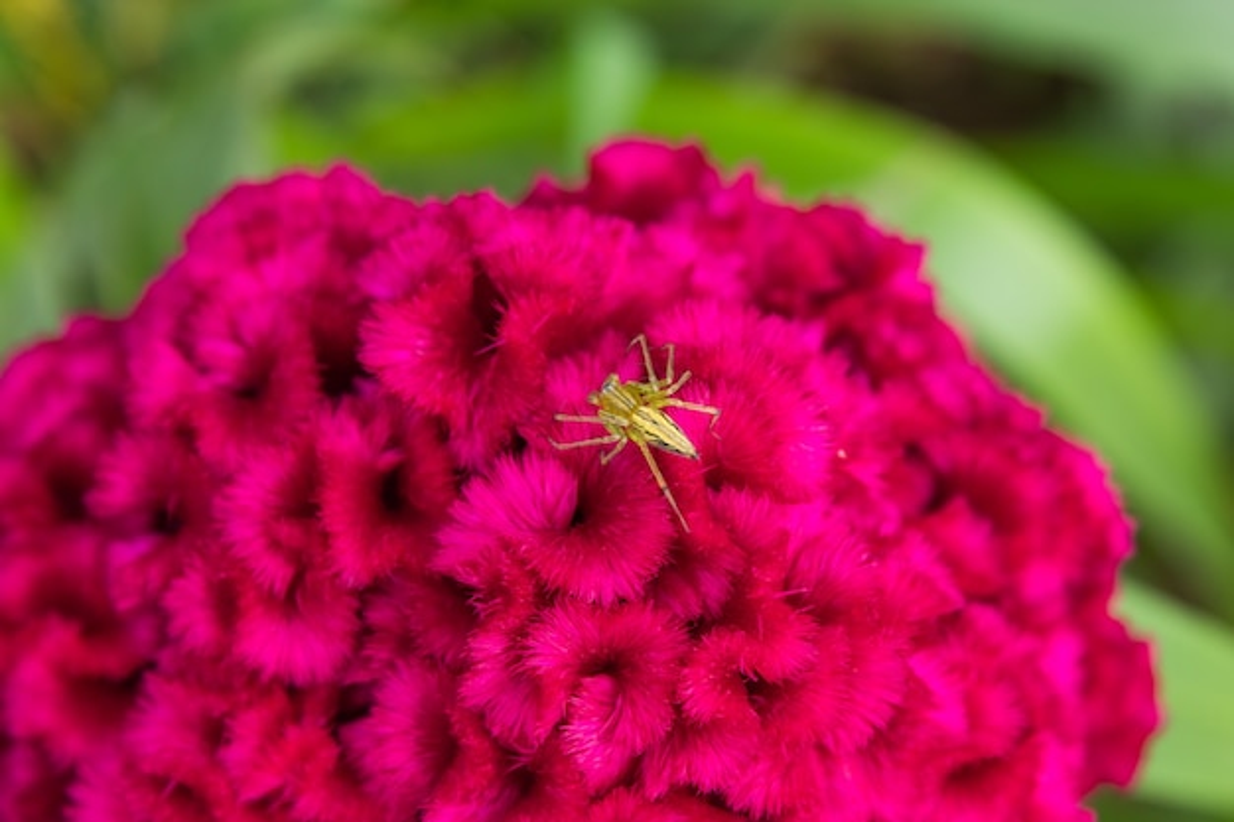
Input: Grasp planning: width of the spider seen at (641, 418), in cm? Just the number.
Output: 1.5
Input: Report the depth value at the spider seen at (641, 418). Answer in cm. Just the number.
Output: 17.9
